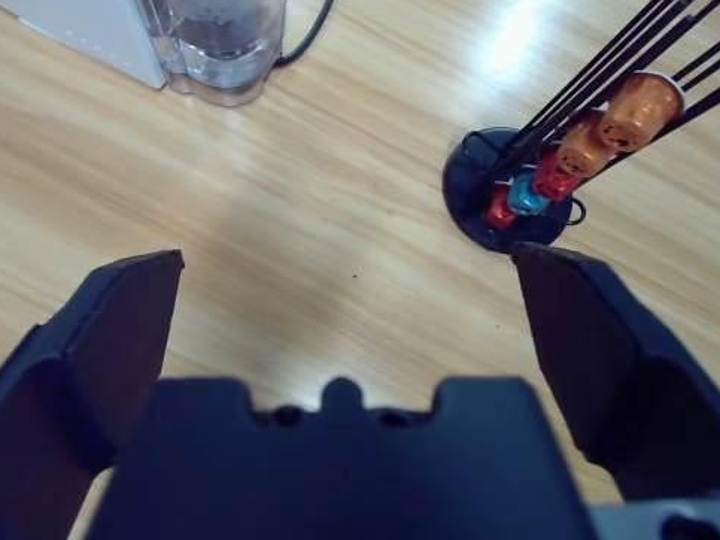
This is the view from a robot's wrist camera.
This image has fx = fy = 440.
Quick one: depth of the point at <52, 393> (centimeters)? 6.8 cm
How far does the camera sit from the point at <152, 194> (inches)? 12.8 in
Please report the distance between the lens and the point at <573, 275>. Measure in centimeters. 9.4 cm
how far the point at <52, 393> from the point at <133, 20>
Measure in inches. 11.1 in
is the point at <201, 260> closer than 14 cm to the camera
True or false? False
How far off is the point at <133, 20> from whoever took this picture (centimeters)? 27.0 cm
